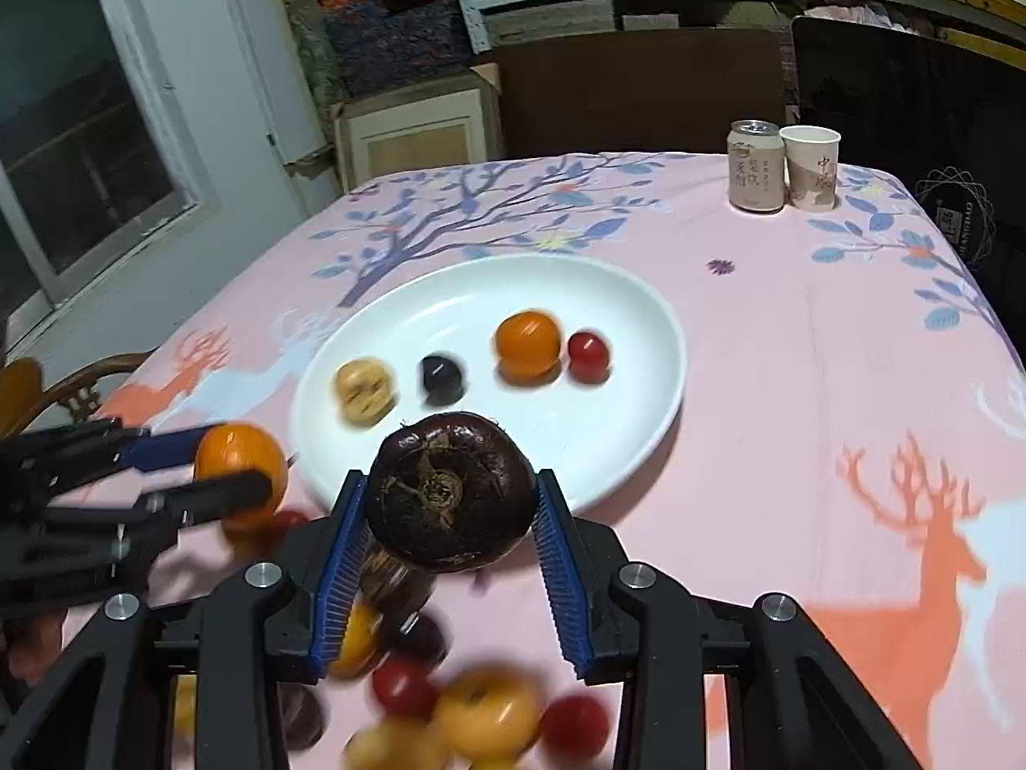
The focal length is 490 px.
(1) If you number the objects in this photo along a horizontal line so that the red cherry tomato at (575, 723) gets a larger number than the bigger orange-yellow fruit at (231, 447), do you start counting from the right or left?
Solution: Left.
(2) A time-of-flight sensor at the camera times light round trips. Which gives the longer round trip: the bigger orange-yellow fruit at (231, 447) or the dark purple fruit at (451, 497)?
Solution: The bigger orange-yellow fruit.
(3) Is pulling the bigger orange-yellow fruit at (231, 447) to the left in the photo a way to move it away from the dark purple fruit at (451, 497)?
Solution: Yes.
